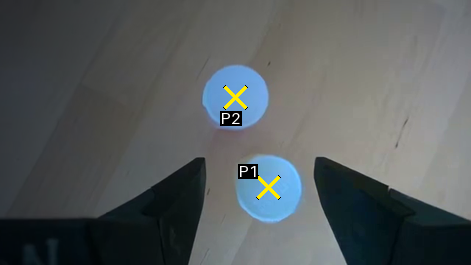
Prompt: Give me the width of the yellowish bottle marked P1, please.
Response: 1.0 inches.

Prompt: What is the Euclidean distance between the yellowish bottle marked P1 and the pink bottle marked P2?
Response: 1.5 inches.

